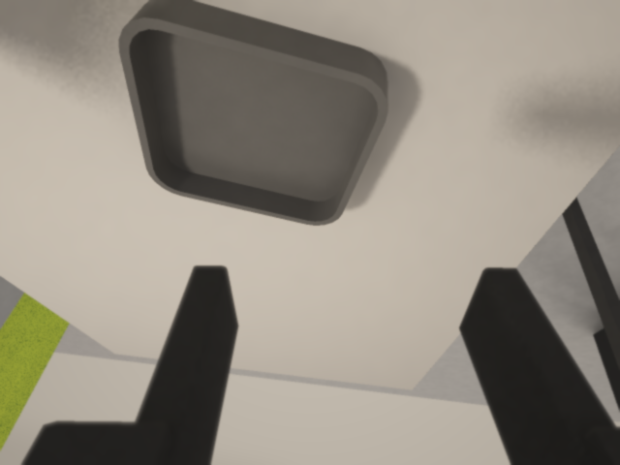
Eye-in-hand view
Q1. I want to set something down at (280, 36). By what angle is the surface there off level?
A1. 90 deg.

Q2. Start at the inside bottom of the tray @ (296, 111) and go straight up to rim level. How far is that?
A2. 0.02 m.

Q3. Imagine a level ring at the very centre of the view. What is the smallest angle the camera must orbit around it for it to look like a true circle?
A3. 54 deg.

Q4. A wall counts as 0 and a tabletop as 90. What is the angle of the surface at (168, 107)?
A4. 90 deg.

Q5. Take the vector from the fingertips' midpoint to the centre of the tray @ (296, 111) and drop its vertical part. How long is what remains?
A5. 0.09 m.

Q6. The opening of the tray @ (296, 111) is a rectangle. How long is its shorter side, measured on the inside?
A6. 0.12 m.

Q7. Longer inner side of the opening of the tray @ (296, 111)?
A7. 0.13 m.

